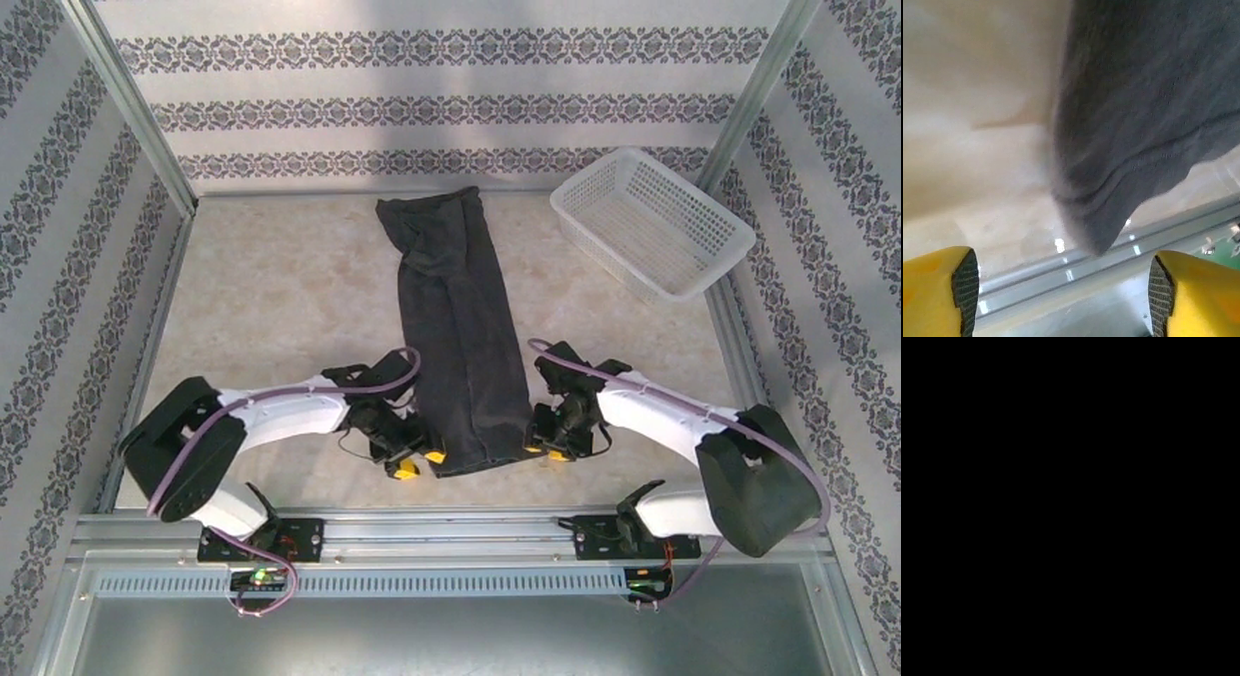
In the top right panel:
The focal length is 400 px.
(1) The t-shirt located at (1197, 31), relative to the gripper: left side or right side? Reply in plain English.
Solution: Horizontally, the t-shirt located at (1197, 31) is offset from the gripper to the right.
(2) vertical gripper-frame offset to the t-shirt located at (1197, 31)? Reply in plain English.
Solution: From the hand camera's perspective, the t-shirt located at (1197, 31) is offset from the gripper centerline by 5.2 cm up.
